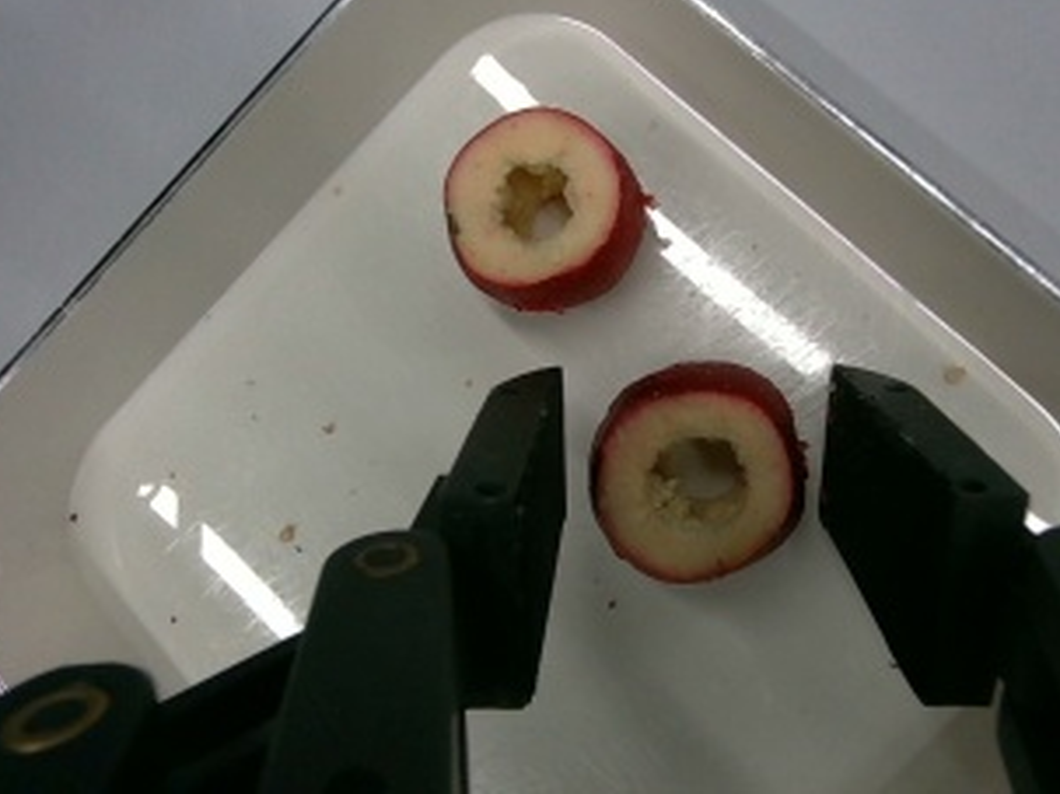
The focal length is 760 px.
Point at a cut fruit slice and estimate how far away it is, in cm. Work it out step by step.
Position in the image: (697, 452)
Endpoints: (664, 373), (730, 572)
Apparent size = sqrt((730 - 664)**2 + (572 - 373)**2) = 210 px
True size ~ 2.7 cm
Depth = focal length * true size / apparent size = 760 * 2.7 / 210 = 9.8 cm
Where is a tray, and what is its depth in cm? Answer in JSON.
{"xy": [218, 424], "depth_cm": 13.4}
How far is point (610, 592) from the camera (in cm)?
11.9
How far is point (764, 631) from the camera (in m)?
0.115
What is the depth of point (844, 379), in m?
0.094
